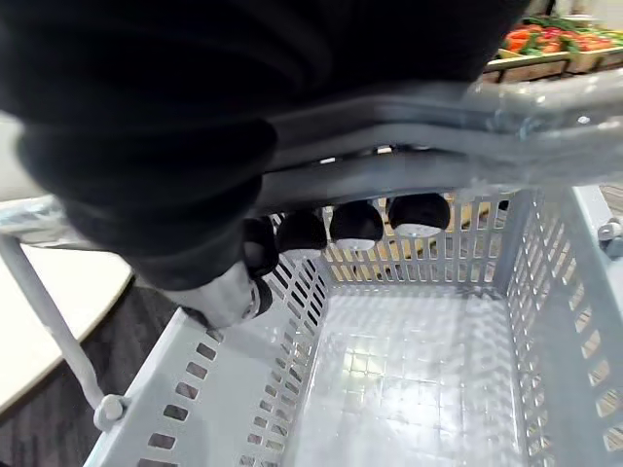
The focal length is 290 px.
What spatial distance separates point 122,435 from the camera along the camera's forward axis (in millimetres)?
145

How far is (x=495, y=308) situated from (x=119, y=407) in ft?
1.099

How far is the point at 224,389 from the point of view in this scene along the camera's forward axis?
0.693ft

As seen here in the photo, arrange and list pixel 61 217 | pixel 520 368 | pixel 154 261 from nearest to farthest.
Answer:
pixel 154 261, pixel 61 217, pixel 520 368

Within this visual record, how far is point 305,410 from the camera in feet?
1.009

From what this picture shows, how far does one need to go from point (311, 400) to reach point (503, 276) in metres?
0.239

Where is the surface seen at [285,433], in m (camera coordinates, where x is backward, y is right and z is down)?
(-0.283, -0.017, 0.182)

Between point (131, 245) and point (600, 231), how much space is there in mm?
170

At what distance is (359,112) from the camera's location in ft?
0.241

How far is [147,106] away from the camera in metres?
0.045

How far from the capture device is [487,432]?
0.253m

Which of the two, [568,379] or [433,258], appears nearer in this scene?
[568,379]

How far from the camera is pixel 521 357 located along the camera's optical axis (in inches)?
9.50

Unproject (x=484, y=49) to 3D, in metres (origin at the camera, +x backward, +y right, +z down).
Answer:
(-0.061, 0.038, -0.041)

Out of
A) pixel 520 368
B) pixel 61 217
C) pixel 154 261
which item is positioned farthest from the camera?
pixel 520 368

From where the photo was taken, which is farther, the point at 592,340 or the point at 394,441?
the point at 394,441

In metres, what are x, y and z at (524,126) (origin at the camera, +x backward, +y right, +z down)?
(-0.069, 0.052, -0.028)

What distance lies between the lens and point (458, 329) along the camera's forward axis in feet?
1.028

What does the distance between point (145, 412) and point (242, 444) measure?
0.101 metres

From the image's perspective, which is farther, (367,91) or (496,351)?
(496,351)

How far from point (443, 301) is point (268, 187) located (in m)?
0.307

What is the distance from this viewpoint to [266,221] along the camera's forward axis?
0.112 metres

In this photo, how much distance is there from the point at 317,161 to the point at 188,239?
0.147 ft
